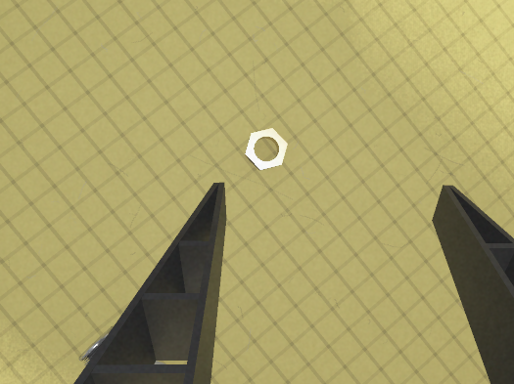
- Which way should the end effector shift to line up with the nut, left or right?
- Left, as far as I can tell.
- Which way should the end effector shift to line up with point (10, 260), left or right?
- Left, as far as I can tell.
- Which way should the end effector shift to line up with point (424, 198), left or right?
- Right, as far as I can tell.
- from the fingertips, is point (320, 177) under 3 centimeters away
- no
- remaining fingertip advance to the nut? Round it.
- Looks like 6 centimeters.
- Point (424, 198): how far in front of the fingers, along the direction the hand points? Round it.
- It's 5 centimeters.
